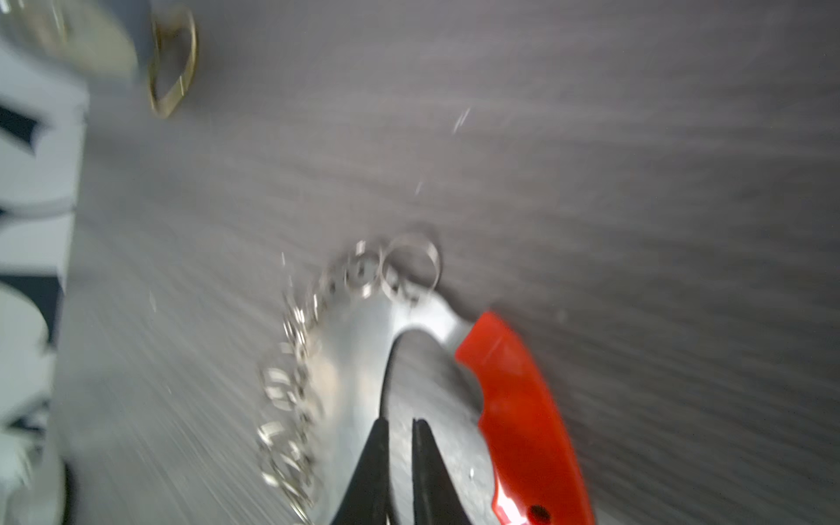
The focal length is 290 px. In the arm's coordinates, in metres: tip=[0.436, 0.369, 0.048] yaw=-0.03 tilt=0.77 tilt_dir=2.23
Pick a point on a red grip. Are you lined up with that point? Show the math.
Red grip: pixel (523, 409)
Going straight down, the gripper lands at: (433, 407)
Gap right in the image ≈ 0.035 m
Gap up in the image ≈ 0.007 m
Image right, in the arm's axes = (cos(yaw), sin(yaw)) = (cos(-0.03), sin(-0.03)) = (1.000, -0.030)
Image up, in the arm's axes = (-sin(yaw), cos(yaw)) = (0.030, 1.000)
Move = gap right × image right + gap up × image up = 0.035 × (1.000, -0.030) + 0.007 × (0.030, 1.000) = (0.035, 0.006) m
Goal = tip + move = (0.436, 0.369) + (0.035, 0.006) = (0.471, 0.375) m
Length of the move = √(0.035² + 0.006²) = 0.036 m
Lined up (within 0.02 m)? 0.036 ≥ 0.02, so no
